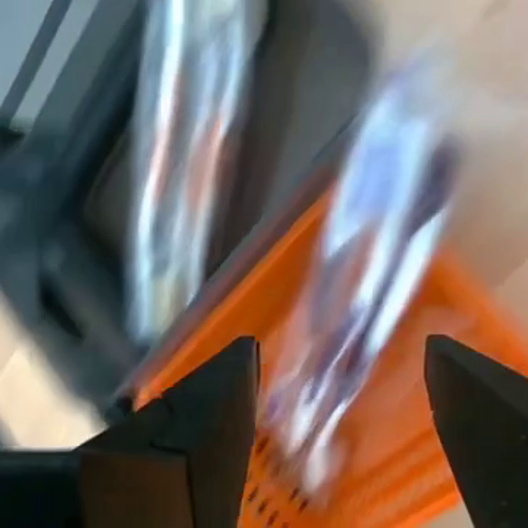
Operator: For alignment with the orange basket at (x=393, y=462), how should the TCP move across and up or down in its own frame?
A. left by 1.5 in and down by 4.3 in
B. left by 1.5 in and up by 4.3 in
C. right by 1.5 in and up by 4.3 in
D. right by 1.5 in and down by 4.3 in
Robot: D
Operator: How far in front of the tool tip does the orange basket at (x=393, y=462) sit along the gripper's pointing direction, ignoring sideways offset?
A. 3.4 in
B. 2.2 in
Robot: A
